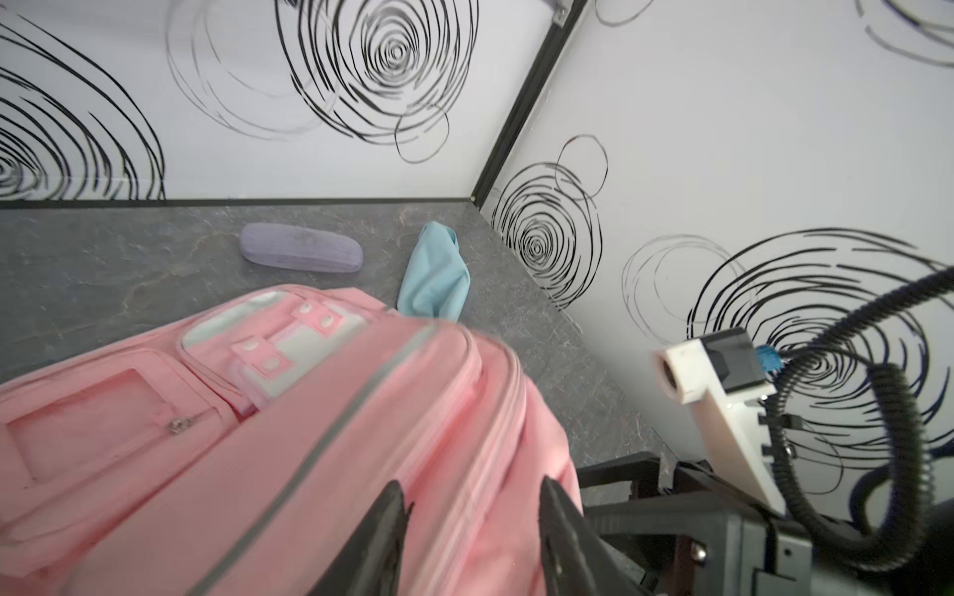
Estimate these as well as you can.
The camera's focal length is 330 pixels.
Which side of the bag at (203, 452) would you tap to send it toward the middle of the picture, right or left? Answer: Left
If the bag at (203, 452) were pushed a little toward the left edge of the frame, would it get farther from the centre? Answer: Yes
